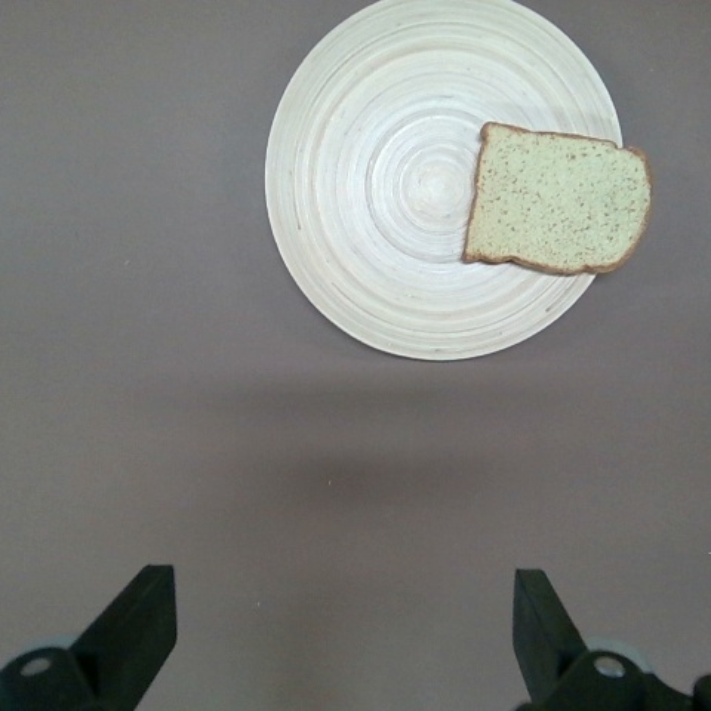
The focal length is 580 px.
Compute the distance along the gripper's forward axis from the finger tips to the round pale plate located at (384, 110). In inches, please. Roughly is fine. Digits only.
14
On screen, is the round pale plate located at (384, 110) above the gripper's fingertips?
yes
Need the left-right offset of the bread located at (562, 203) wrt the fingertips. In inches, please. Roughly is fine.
6 right
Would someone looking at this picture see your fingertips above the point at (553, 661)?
yes
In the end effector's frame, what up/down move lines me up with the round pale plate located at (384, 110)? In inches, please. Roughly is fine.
10 up
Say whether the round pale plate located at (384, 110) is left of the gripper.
no
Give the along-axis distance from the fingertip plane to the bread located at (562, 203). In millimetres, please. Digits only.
324
